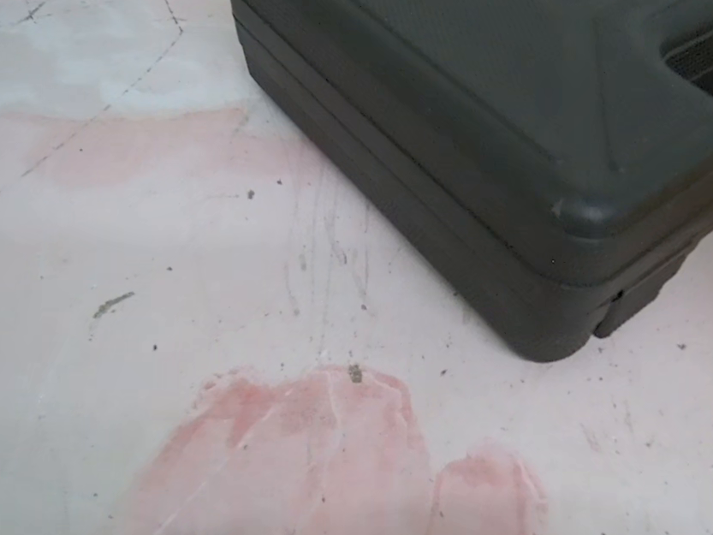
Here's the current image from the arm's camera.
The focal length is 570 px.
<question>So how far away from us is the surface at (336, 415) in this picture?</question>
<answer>Roughly 168 mm.</answer>
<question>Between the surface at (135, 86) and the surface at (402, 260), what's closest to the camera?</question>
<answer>the surface at (402, 260)</answer>
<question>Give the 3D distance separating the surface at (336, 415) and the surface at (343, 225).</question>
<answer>It comes to 75 mm.</answer>
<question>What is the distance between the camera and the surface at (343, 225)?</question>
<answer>Maybe 220 mm.</answer>
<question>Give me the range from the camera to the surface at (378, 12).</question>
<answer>Estimated at 183 mm.</answer>
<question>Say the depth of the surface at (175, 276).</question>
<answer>209 mm or so.</answer>
